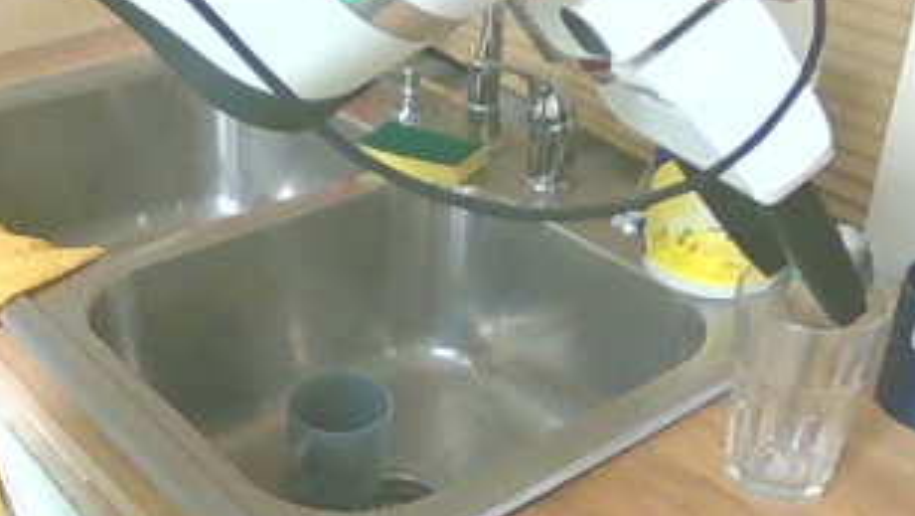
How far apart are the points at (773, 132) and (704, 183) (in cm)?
15.2
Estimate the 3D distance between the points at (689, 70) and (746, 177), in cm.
4.8
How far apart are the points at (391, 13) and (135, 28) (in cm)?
10.4
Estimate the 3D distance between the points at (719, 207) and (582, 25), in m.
0.18
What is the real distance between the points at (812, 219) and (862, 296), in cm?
5.4
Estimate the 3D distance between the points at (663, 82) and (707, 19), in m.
0.03
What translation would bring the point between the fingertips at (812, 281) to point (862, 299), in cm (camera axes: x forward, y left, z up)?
-4.5, -0.8, -1.3
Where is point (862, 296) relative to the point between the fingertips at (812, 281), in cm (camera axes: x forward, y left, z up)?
-4.6, -0.8, -1.2
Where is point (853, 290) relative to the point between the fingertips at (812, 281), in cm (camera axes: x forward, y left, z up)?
-4.9, -0.3, -0.9
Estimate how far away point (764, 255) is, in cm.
61.8
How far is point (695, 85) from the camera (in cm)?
44.1
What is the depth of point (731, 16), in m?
0.44
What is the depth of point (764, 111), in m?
0.44
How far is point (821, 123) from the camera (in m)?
0.45
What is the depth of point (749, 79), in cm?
44.0
